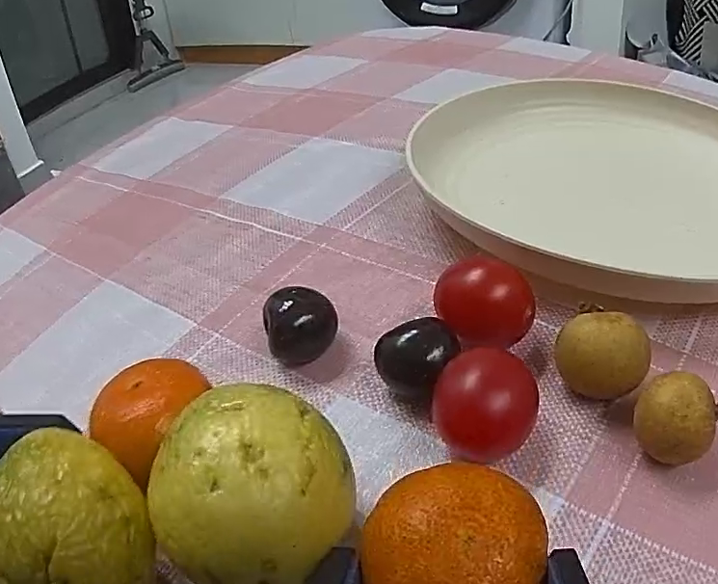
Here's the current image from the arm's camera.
> depth of the orange at <454, 555>
Use inches.
3.8 inches.
> Compute the depth of pixel <434, 580> in camera coordinates. Use inches.
3.8 inches.
> Tell me the distance between pixel <123, 90> and pixel <434, 580>. Use inches.
98.0 inches.
> Does pixel <546, 272> fall at a range of less than 3 inches from the camera? Reply YES or NO.
NO.
> Is it more than 49 inches from the camera to pixel <123, 90>? Reply YES or NO.
YES.
> depth of pixel <601, 462>
Use inches.
5.6 inches.
> Distance, the orange at <454, 555> to pixel <375, 364>? Use inches.
3.0 inches.
